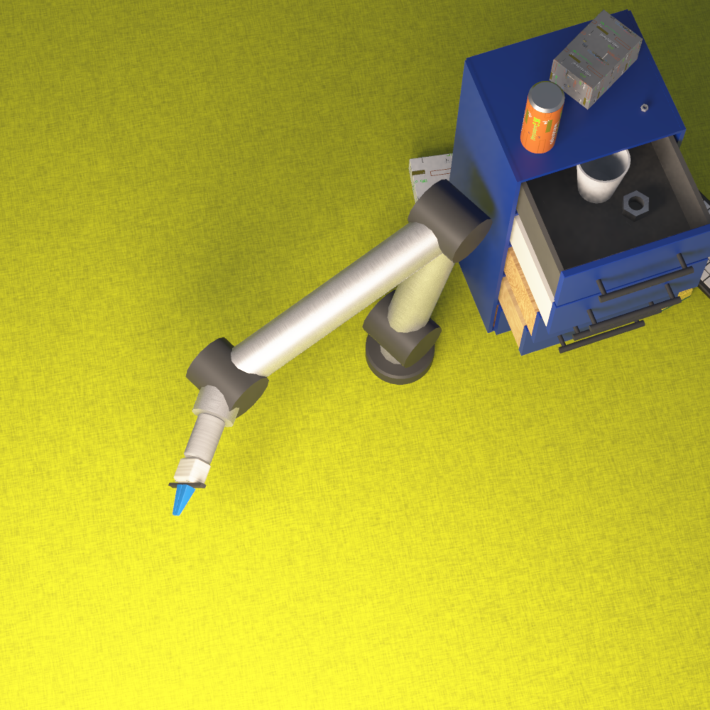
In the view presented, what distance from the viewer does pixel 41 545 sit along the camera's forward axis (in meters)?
3.577

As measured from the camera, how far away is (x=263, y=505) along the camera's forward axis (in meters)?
3.611

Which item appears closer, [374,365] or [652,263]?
[652,263]

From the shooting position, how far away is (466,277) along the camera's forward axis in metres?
3.762

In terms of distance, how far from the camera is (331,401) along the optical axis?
12.092ft

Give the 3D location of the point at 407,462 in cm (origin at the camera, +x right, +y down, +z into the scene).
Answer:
(8.9, 18.3, 364.6)

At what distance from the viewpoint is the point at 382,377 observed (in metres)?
3.687

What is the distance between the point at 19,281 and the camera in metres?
3.760

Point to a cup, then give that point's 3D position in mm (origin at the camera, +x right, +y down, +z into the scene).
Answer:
(602, 176), at (384, -277, 3333)

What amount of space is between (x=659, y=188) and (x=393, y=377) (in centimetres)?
60.7

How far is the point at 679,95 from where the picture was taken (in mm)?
3928

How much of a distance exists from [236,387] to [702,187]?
99.4cm

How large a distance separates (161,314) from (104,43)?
557mm

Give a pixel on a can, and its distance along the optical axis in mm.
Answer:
[542,116], 3116 mm

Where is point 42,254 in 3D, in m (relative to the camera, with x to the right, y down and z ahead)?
(-0.550, -0.177, 3.781)

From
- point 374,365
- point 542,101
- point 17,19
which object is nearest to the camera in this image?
point 542,101

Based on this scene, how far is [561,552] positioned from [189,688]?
2.157 ft

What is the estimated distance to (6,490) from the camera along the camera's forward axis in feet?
11.853

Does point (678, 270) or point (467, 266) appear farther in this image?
point (467, 266)
